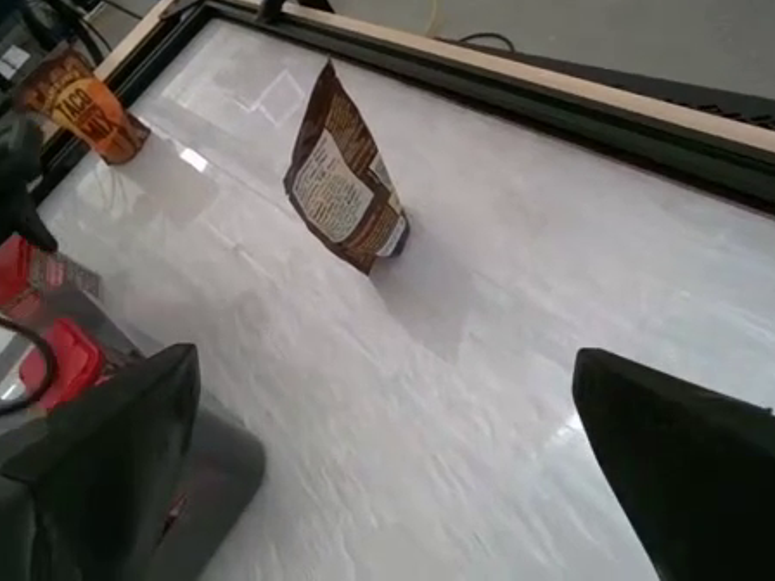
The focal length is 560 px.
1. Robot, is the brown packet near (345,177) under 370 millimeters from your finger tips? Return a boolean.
true
